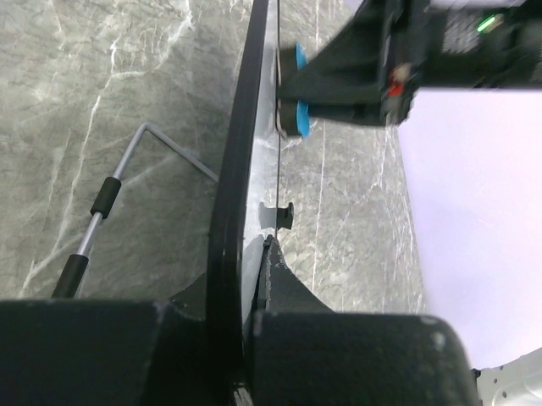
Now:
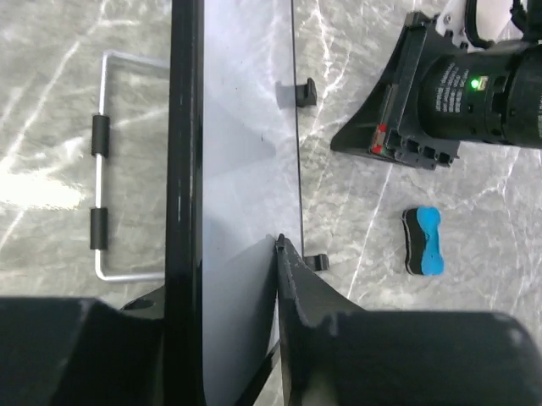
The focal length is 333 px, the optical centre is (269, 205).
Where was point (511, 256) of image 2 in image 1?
[390, 231]
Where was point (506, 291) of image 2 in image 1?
[390, 257]
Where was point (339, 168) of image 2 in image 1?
[293, 185]
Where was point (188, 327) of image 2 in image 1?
on the gripper
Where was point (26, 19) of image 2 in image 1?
[52, 76]
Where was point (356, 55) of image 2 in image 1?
hidden
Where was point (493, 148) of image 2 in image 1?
[372, 153]
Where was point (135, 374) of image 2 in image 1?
on the gripper
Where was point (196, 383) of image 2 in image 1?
on the gripper
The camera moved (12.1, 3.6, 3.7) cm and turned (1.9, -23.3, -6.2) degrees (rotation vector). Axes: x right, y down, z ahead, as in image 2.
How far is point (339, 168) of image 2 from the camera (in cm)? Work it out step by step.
Match in image 1: (293, 185)
Lens distortion: small
With the camera's turn undone = (293, 185) rotated by (-1.9, 23.3, 6.2) degrees = (443, 205)
Parallax in x = 443 - 339 = 104 px
Pixels from centre = 443 - 269 = 174 px
Depth = (focal length * move right - pixels from centre * move ahead) / parallax = (333 * 12.1 - 174 * 3.7) / 104 = (4029.3 - 643.8) / 104 = 3385.5 / 104 = 32.6 cm
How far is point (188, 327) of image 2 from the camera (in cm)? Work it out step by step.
Match in image 1: it moves with the camera, so can't triangulate
Depth by eye: about 7.1 cm
